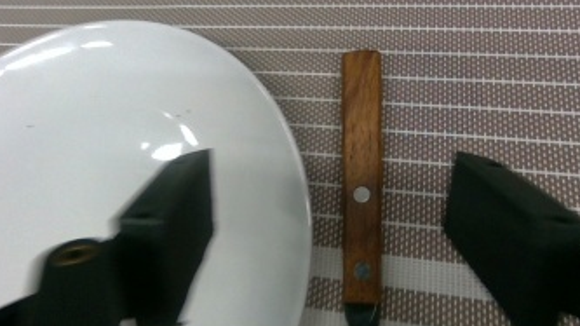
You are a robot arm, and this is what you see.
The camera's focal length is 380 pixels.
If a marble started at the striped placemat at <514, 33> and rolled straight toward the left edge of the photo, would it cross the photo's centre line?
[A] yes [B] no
A
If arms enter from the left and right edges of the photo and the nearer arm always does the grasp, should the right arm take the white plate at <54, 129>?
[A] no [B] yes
A
